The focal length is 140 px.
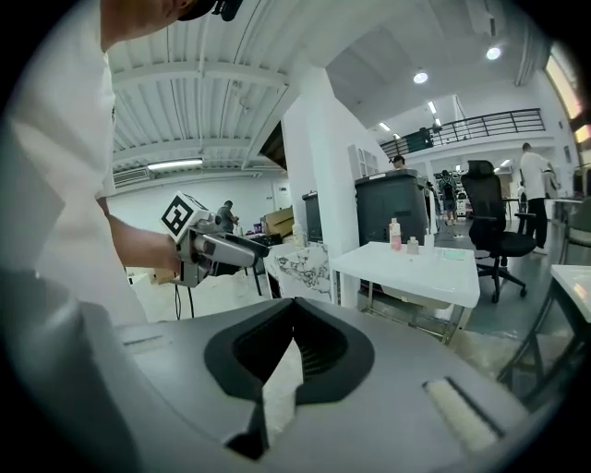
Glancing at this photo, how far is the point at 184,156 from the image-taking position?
2.499m

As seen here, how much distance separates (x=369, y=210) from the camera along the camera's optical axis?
1.102 meters

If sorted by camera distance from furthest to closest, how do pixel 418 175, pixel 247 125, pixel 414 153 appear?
pixel 414 153, pixel 247 125, pixel 418 175

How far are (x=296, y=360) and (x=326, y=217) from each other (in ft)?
4.032

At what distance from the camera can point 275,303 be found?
0.095 metres

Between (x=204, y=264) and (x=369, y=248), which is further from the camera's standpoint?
(x=369, y=248)

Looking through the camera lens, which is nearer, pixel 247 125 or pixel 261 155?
pixel 247 125

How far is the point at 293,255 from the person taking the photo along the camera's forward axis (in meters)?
1.044

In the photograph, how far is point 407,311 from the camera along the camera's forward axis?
0.813 metres

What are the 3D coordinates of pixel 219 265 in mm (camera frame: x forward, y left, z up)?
(262, 158, -67)

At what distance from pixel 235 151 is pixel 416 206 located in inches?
148.87

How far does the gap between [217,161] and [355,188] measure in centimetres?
386.1

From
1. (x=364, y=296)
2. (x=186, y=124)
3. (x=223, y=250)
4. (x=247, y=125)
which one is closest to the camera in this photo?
(x=223, y=250)

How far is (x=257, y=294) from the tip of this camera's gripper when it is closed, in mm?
2176

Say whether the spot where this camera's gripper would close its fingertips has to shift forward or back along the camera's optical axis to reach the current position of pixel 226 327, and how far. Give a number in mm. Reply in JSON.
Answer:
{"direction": "back", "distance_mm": 45}

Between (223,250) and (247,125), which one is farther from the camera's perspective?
(247,125)

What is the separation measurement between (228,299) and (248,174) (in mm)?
3526

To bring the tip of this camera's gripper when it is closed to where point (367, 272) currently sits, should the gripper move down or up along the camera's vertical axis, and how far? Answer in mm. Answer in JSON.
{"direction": "down", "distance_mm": 134}

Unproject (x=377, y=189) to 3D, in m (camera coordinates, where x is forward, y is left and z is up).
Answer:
(1.015, -0.654, 0.349)

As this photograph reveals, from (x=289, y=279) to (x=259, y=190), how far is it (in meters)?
3.960

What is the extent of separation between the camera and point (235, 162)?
364.3 cm

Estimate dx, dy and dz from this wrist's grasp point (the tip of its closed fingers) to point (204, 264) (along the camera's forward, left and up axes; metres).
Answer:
(0.120, 0.161, -0.005)

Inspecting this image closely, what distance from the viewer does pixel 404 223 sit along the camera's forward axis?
2.941ft

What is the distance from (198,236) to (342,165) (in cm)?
113.7

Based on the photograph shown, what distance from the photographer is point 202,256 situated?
229mm

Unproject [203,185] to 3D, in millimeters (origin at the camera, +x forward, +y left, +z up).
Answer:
(3609, 2764, 1422)

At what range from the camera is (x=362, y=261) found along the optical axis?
721 millimetres
